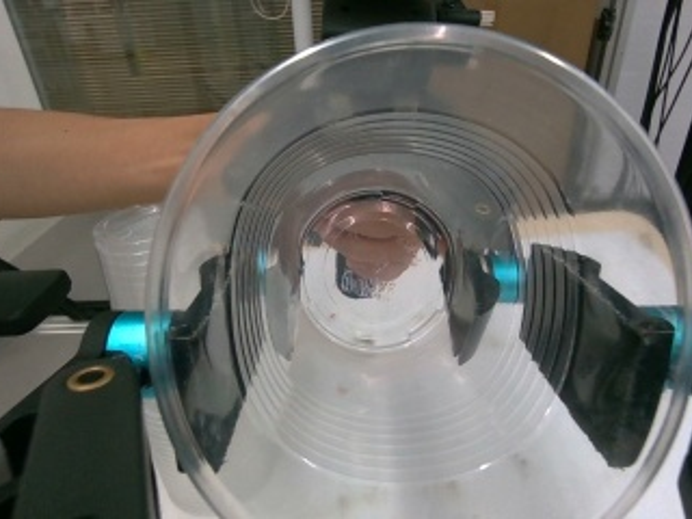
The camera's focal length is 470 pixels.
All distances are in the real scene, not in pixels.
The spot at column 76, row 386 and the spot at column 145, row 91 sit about 2.46 metres from each other.
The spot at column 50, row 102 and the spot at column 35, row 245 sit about 0.68 metres from each other.
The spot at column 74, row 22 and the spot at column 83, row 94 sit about 0.30 metres from each other.
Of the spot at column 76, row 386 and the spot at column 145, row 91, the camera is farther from the spot at column 145, row 91.
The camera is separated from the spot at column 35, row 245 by 2.20 metres.
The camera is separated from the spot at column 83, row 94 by 2.18 metres.
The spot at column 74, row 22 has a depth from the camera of 2.03 metres.
